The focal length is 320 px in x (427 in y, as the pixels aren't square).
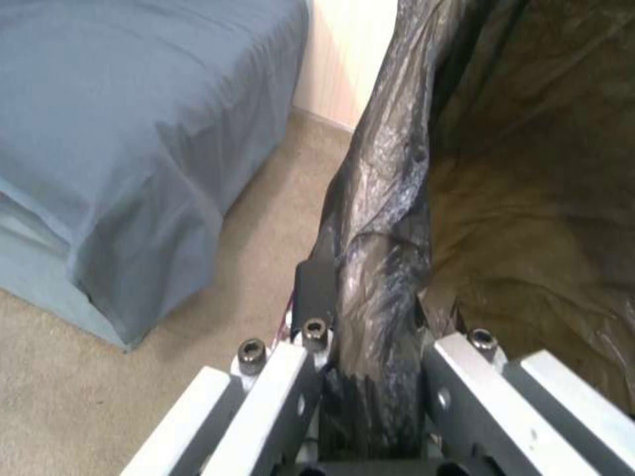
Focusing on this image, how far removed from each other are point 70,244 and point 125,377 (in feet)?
0.799

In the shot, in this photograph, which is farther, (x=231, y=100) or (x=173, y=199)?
(x=231, y=100)

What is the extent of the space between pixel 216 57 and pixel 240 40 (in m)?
0.075

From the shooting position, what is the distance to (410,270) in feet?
0.328

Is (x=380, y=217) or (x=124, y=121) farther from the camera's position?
(x=124, y=121)

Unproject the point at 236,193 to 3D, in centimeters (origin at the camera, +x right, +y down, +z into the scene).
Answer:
(-13.3, -6.4, 54.8)

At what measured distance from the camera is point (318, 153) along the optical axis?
3.006ft

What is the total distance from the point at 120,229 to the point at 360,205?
0.294 m

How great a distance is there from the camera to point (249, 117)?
21.46 inches

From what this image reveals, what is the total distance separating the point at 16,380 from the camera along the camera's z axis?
0.446 metres

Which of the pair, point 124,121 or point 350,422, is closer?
point 350,422

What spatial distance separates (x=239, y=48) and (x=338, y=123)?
531 mm

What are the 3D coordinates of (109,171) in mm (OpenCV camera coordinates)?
(-200, -53, 313)

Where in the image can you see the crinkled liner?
(528, 198)

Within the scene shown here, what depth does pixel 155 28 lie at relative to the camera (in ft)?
1.593

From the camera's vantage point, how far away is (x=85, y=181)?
0.303m

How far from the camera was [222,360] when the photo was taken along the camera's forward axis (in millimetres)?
534

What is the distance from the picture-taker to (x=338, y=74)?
3.095 feet
